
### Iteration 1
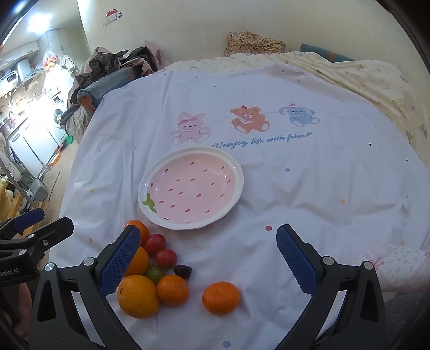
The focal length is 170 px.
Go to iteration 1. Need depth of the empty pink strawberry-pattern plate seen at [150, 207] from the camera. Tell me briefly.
It's roughly 28.4 cm from the lens.


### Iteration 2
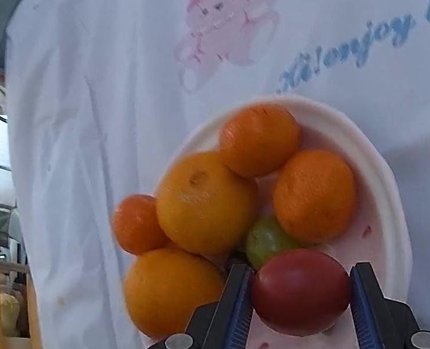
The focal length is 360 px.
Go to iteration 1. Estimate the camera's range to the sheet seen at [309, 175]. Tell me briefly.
28.1 cm, roughly.

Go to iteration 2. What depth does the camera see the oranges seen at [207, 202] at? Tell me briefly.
19.4 cm, roughly.

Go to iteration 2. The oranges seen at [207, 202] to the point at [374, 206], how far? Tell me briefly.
I'd say 8.7 cm.

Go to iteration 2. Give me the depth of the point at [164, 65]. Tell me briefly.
It's about 32.4 cm away.

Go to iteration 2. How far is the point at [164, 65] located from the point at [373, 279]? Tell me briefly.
27.9 cm or so.

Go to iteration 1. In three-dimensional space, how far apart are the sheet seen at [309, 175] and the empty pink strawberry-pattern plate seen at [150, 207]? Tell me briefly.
Looks like 30.7 cm.

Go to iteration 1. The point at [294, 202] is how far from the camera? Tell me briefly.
25.6 cm.

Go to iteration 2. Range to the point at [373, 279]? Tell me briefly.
Estimated at 9.7 cm.

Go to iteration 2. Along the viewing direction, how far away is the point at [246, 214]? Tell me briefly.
It's about 19.6 cm away.

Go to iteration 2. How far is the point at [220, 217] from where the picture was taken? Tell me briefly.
About 19.3 cm.

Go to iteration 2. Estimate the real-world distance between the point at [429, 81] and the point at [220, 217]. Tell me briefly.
Just about 13.0 cm.

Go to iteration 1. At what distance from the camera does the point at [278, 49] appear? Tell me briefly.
117.5 cm from the camera.

